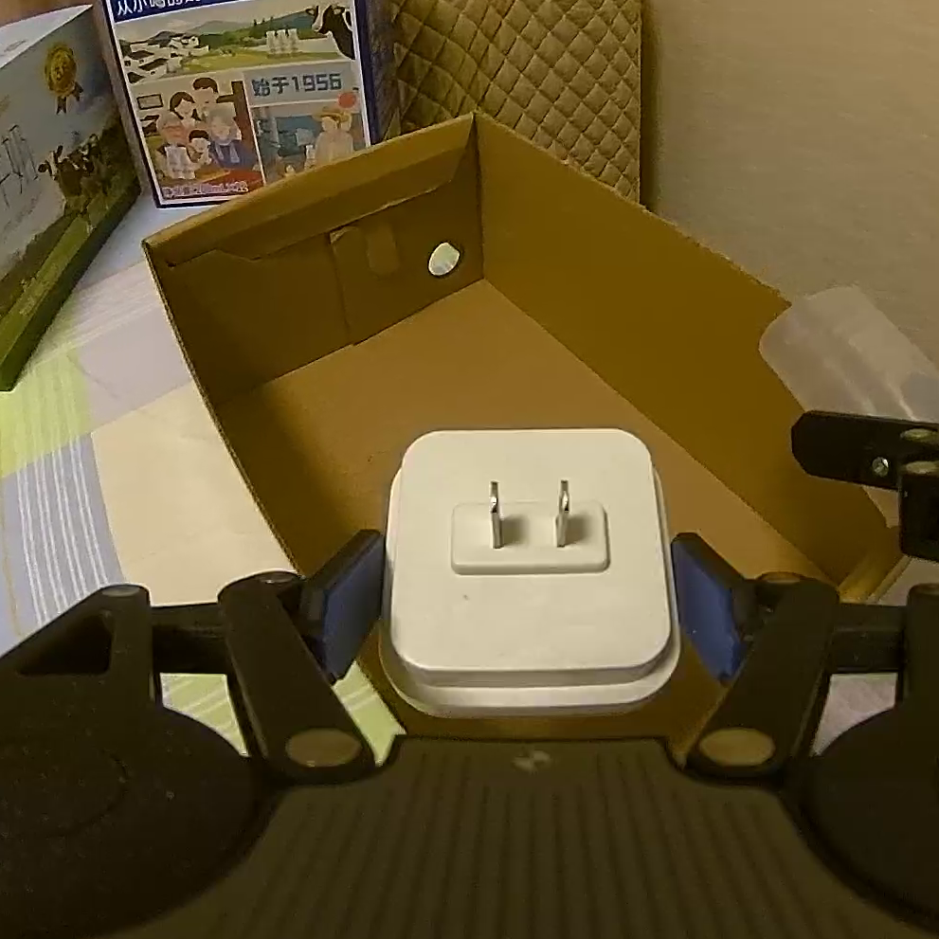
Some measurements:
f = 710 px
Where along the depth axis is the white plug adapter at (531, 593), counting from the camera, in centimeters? 12.6 centimeters
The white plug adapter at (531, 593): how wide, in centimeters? 5.4 centimeters
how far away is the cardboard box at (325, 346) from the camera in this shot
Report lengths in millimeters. 434 millimeters
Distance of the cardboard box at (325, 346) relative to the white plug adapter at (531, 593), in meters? 0.340 meters
